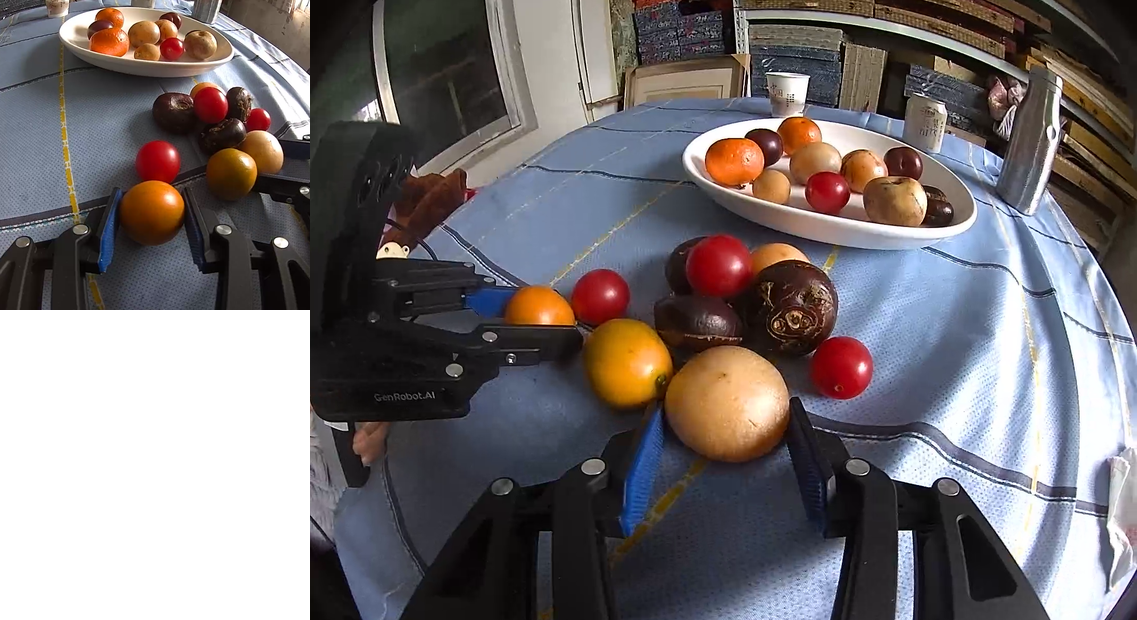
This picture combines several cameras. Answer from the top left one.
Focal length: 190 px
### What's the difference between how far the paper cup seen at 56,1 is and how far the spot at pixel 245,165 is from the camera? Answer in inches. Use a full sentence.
The extra depth of the paper cup seen at 56,1 over the spot at pixel 245,165 is 7.0 inches.

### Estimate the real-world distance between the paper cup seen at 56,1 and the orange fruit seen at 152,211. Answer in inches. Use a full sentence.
The orange fruit seen at 152,211 lies at a distance from the paper cup seen at 56,1 of about 19.0 inches.

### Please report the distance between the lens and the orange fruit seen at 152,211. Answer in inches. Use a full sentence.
The camera depth at the orange fruit seen at 152,211 is 3.6 inches.

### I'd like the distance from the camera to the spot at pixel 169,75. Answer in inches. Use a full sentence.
From the lens, the spot at pixel 169,75 is about 7.5 inches away.

